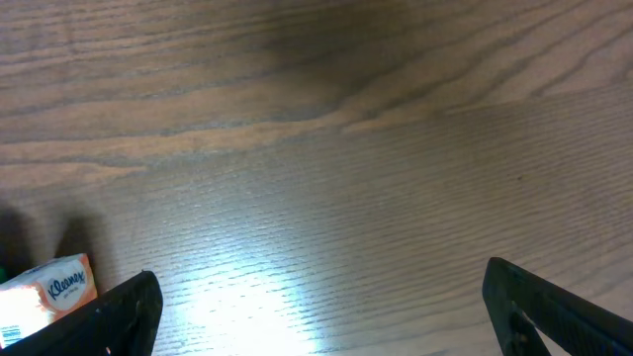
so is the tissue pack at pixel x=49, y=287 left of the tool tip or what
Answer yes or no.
yes
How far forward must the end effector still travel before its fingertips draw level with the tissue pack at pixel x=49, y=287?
Still 64 millimetres.
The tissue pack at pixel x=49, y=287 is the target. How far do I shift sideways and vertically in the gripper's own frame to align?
Move the gripper 149 millimetres left and 60 millimetres down.
